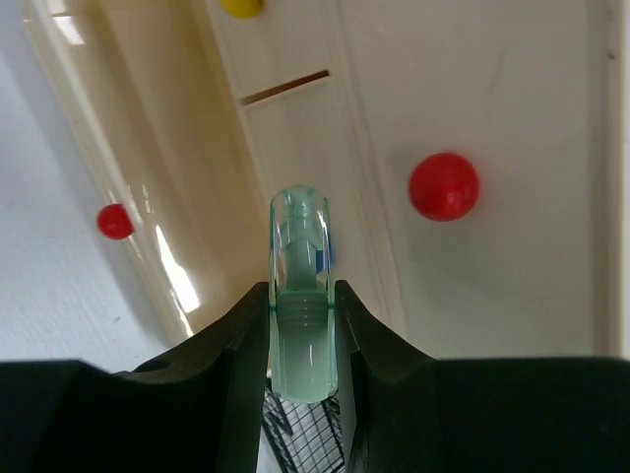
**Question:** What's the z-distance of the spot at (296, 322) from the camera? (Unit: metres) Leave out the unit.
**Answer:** 0.139

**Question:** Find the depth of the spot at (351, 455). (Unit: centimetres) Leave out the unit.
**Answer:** 7.1

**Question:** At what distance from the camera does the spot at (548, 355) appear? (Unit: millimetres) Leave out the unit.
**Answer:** 107

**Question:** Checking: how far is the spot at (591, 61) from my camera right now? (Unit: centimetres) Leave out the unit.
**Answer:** 7.4

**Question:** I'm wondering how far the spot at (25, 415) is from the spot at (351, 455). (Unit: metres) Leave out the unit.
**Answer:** 0.056

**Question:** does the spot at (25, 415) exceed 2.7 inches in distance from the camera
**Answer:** Nope

